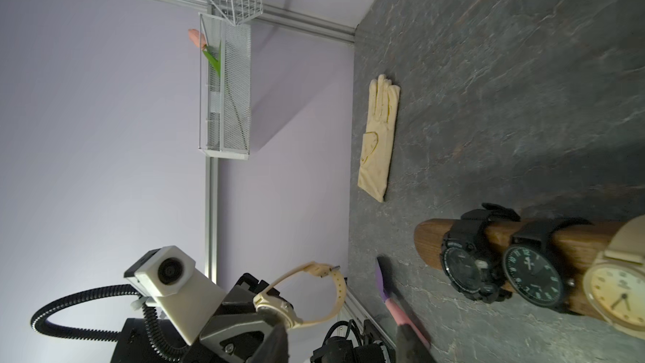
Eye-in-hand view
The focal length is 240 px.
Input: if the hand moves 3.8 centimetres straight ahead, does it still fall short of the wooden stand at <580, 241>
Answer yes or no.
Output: Yes
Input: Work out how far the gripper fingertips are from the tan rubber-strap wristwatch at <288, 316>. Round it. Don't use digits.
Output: Eleven centimetres
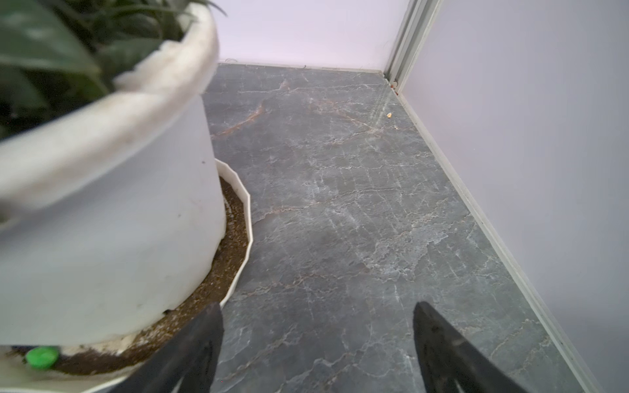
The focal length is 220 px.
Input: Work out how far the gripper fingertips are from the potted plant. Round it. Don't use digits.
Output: Nine centimetres
